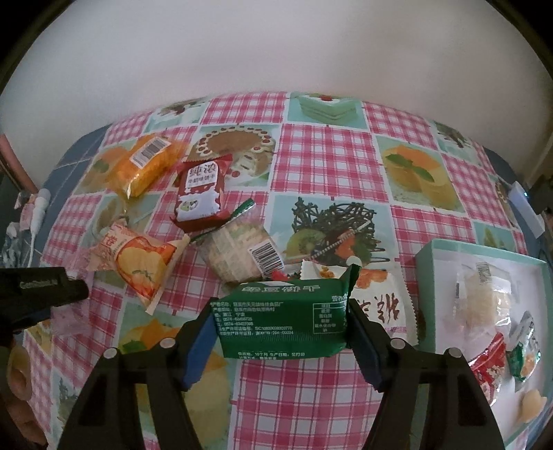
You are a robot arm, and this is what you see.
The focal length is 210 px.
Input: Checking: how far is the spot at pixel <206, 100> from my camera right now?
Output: Roughly 275 millimeters
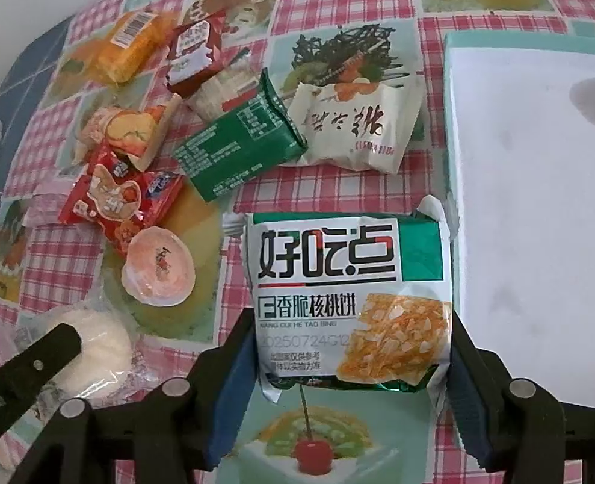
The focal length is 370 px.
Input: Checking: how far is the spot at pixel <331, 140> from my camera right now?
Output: Roughly 200 millimeters
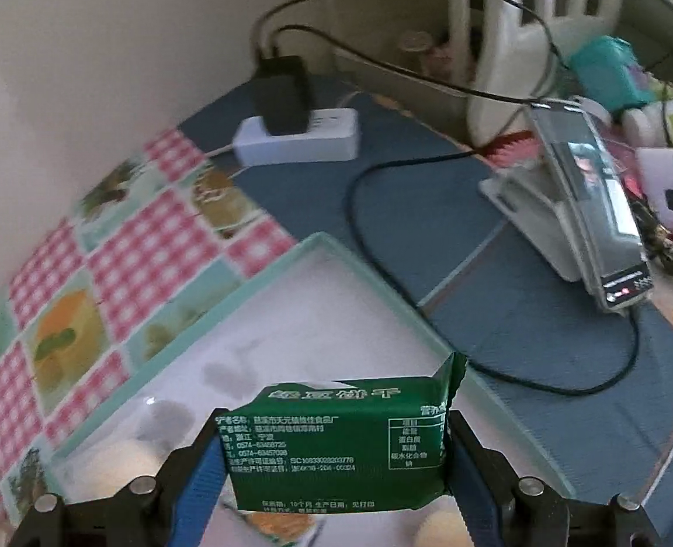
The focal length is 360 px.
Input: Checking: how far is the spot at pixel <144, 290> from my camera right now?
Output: Roughly 278 millimeters
